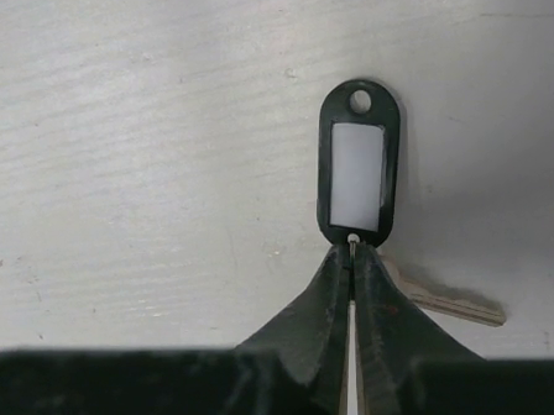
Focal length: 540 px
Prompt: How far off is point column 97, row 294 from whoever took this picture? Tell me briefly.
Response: It's about 21.5 cm away.

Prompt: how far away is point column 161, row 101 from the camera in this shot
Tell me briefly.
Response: Roughly 16.7 cm.

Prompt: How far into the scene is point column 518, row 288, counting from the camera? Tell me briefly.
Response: 14.7 cm from the camera.

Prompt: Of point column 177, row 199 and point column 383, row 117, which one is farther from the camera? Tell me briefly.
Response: That would be point column 177, row 199.

